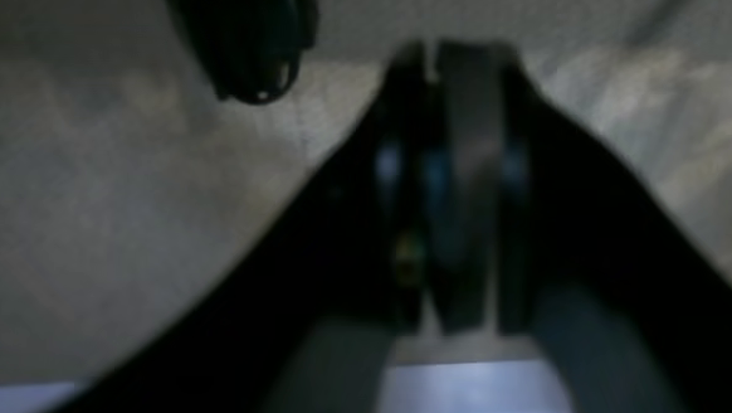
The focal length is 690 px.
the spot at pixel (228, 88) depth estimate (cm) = 64.3
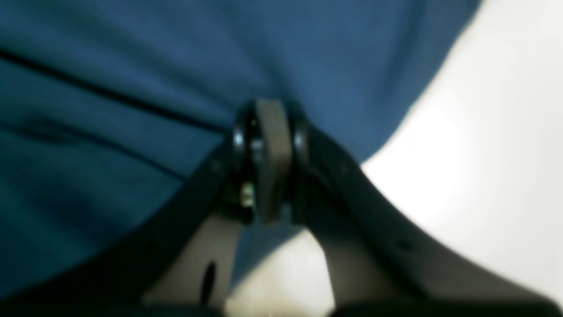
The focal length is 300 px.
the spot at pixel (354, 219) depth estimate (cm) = 6.5
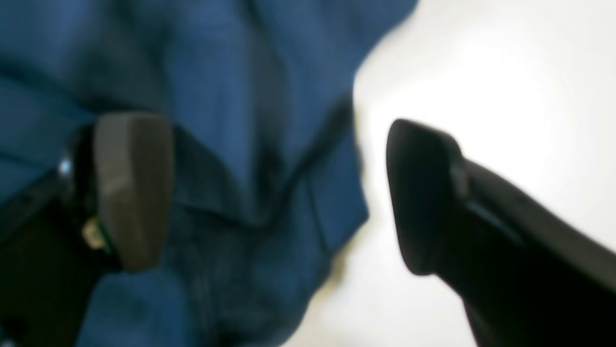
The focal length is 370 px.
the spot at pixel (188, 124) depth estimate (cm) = 10.3
